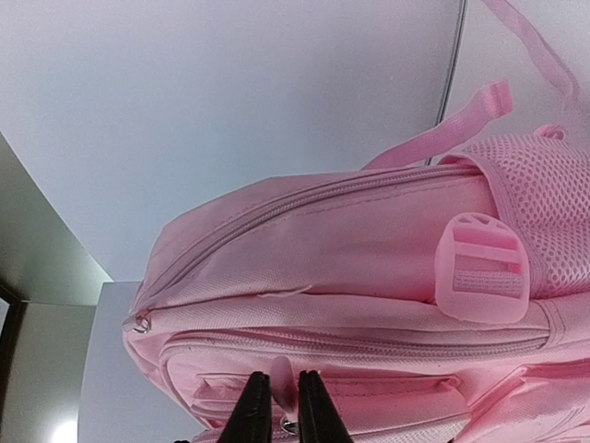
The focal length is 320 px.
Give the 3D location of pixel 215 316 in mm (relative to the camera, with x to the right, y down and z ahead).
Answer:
(-30, 38, 123)

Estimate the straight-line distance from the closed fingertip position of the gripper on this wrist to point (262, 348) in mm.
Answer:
26

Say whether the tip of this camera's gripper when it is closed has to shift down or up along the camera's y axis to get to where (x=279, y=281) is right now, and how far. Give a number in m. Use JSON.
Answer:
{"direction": "up", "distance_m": 0.029}

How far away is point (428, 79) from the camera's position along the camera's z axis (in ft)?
1.553

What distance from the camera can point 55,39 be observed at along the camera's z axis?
1.227ft

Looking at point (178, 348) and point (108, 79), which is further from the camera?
point (108, 79)

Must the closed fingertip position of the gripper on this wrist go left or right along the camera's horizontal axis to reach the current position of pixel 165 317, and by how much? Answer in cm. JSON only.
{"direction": "left", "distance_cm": 5.8}

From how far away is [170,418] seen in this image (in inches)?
27.87

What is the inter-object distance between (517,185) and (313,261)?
96 mm

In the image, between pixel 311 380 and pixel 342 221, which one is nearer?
pixel 311 380

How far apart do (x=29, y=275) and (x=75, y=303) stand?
10.66 inches

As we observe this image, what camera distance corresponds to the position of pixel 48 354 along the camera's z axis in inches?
43.77

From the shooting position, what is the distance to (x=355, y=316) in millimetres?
102

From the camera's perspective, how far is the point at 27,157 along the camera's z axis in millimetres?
555

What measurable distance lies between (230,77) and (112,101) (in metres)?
0.225

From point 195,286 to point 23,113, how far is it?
65.5 cm

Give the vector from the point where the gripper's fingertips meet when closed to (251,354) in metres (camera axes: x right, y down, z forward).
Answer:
(-0.018, 0.003, 0.028)

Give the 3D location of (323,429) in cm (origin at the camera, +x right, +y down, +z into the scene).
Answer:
(0.8, 4.8, 6.2)

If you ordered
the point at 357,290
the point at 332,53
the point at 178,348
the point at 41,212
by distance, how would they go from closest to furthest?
the point at 357,290 < the point at 178,348 < the point at 332,53 < the point at 41,212

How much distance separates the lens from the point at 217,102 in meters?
0.512

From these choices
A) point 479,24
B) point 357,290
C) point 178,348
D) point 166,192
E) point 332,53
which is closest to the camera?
point 357,290

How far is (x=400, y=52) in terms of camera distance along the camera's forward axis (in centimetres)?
43.8

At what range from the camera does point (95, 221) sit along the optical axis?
2.440ft

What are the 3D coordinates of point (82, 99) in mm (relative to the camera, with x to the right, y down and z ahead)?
(-381, -227, 474)

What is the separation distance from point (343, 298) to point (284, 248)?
0.031 m

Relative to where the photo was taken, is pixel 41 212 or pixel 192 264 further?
pixel 41 212

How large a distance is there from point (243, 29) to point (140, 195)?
17.45 inches
